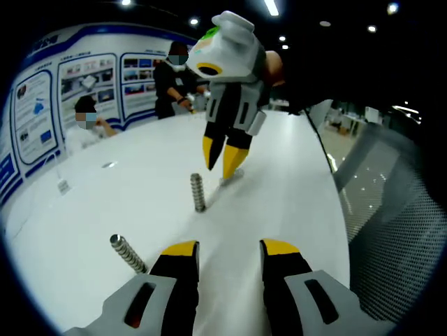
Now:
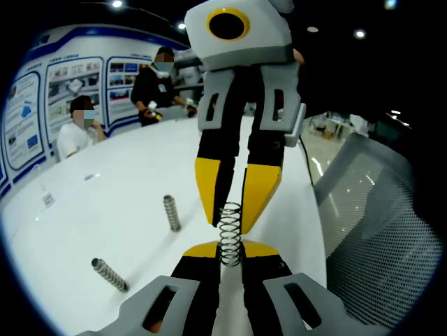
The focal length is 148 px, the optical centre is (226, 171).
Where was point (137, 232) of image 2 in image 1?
[160, 213]
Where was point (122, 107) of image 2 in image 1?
[137, 101]
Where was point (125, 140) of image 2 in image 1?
[143, 131]
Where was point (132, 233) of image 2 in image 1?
[154, 214]
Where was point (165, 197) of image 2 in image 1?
[192, 175]
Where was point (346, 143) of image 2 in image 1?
[363, 133]
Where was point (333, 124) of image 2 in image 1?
[348, 120]
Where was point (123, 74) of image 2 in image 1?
[138, 69]
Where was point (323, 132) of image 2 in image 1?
[338, 128]
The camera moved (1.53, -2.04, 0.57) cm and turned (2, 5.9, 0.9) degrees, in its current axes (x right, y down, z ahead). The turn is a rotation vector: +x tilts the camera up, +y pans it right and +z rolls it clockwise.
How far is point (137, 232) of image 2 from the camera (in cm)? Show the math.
Match in image 1: (160, 213)
Lens distortion: too large to triangulate
Estimated depth ≈ 18.1 cm
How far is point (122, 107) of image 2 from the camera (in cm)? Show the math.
Match in image 1: (137, 101)
Lens distortion: too large to triangulate
Estimated depth ≈ 171.9 cm
